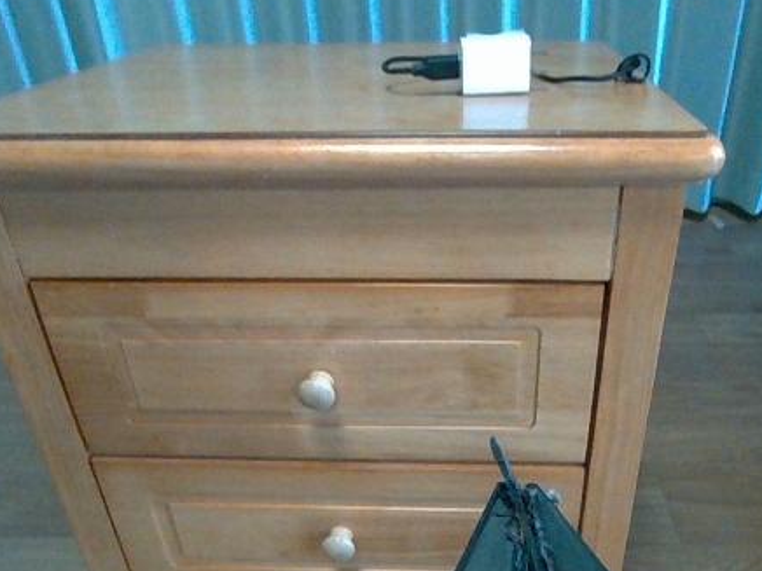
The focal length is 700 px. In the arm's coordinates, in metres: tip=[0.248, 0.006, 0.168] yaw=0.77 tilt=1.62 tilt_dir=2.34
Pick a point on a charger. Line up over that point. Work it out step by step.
Charger: pixel (495, 60)
Spot straight below the gripper: below the picture
Error right in the picture ≈ 0.025 m
Error up in the picture ≈ 0.427 m
Picture right, in the arm's axes = (cos(yaw), sin(yaw)) = (cos(0.77), sin(0.77)) = (0.718, 0.696)
Picture up, in the arm's axes = (-sin(yaw), cos(yaw)) = (-0.696, 0.718)
Move = error right * picture right + error up * picture up = 0.025 * (0.718, 0.696) + 0.427 * (-0.696, 0.718) = (-0.279, 0.324) m
Goal = tip + move = (0.248, 0.006) + (-0.279, 0.324) = (-0.031, 0.330) m
Length of the move = sqrt((-0.279)^2 + 0.324^2) = 0.428 m
Lined up to begin with (within 0.02 m)? 0.428 >= 0.02, so no
